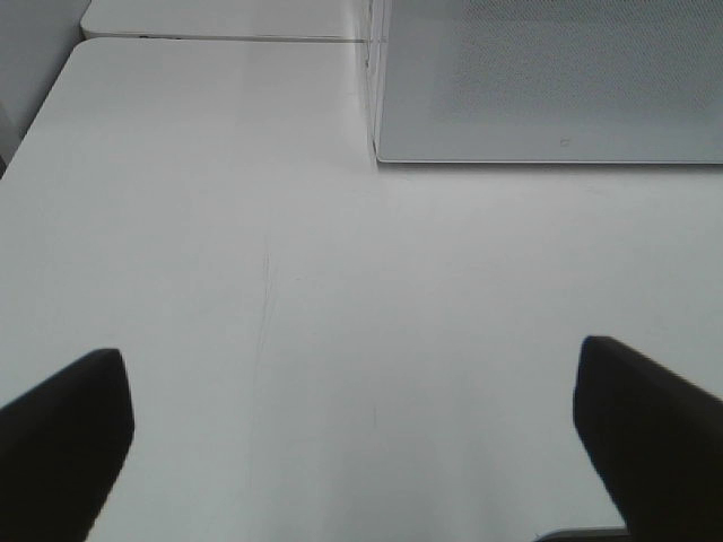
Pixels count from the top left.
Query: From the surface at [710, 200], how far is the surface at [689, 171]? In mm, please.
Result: Roughly 41 mm in a straight line.
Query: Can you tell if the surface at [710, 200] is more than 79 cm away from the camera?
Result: No.
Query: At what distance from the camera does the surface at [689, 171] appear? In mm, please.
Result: Approximately 536 mm.
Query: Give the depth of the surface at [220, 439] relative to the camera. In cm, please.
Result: That's 35.9 cm.
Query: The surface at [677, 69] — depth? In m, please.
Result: The surface at [677, 69] sits about 0.462 m away.
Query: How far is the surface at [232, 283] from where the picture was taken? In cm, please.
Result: Close to 44.3 cm.
